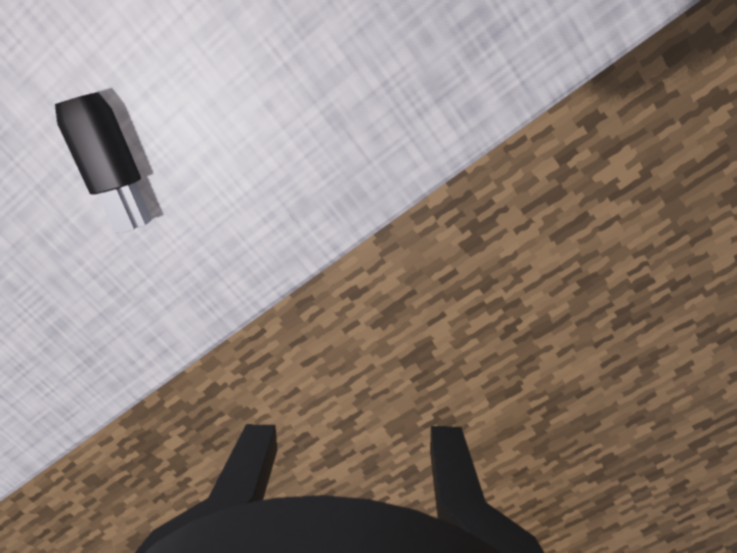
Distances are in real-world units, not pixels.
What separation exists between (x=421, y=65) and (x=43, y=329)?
0.178 metres

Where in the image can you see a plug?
[103,159]

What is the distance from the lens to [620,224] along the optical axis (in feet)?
3.063

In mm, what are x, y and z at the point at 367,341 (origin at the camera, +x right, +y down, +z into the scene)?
(-1, 119, 1033)

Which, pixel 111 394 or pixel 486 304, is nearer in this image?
pixel 111 394

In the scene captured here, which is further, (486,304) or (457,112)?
(486,304)

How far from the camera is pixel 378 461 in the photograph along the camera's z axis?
1137 mm

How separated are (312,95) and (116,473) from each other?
1201 millimetres

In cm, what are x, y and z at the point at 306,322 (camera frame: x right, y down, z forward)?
(-11.2, 8.3, 102.2)

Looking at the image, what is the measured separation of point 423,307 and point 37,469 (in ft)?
2.591

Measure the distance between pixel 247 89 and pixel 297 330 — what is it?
86.0 cm

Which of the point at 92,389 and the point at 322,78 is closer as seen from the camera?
the point at 322,78

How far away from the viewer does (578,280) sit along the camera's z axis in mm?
973

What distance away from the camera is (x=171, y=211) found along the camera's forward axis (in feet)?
0.674

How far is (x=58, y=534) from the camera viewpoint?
1.241 m

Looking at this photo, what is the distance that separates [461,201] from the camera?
927mm

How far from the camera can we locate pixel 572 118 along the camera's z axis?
0.872m

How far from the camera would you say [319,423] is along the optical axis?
1.106m
